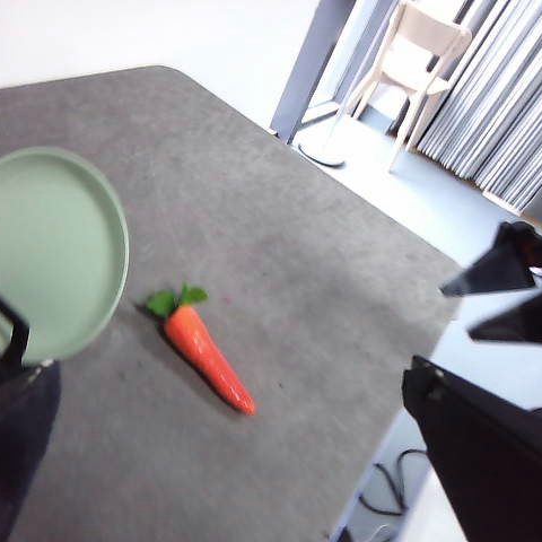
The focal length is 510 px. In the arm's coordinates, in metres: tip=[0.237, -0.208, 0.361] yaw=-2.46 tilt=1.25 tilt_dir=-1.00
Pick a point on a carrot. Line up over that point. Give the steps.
Carrot: at (208, 358)
Where the gripper would land: below the picture
Gap right in the picture ≈ 0.067 m
Gap up in the picture ≈ 0.276 m
Picture right, in the arm's axes = (cos(yaw), sin(yaw)) = (cos(-2.46), sin(-2.46)) = (-0.777, -0.630)
Picture up, in the arm's axes = (-sin(yaw), cos(yaw)) = (0.630, -0.777)
Move = gap right * picture right + gap up * picture up = 0.067 * (-0.777, -0.630) + 0.276 * (0.630, -0.777) = (0.122, -0.257) m
New position = tip + move = (0.237, -0.208) + (0.122, -0.257) = (0.359, -0.465) m
Length of the move = sqrt(0.122^2 + (-0.257)^2) = 0.284 m
Lined up before moving (within 0.02 m)? 0.284 >= 0.02, so no
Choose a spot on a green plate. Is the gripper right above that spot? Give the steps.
Green plate: at (42, 253)
Where the gripper would land: below the picture
Gap right in the picture ≈ -0.123 m
Gap up in the picture ≈ 0.325 m
Picture right, in the arm's axes = (cos(yaw), sin(yaw)) = (cos(-2.46), sin(-2.46)) = (-0.777, -0.630)
Picture up, in the arm's axes = (-sin(yaw), cos(yaw)) = (0.630, -0.777)
Move = gap right * picture right + gap up * picture up = -0.123 * (-0.777, -0.630) + 0.325 * (0.630, -0.777) = (0.300, -0.175) m
New position = tip + move = (0.237, -0.208) + (0.300, -0.175) = (0.537, -0.383) m
Length of the move = sqrt(0.300^2 + (-0.175)^2) = 0.347 m
Lined up (within 0.02 m)? 0.347 >= 0.02, so no
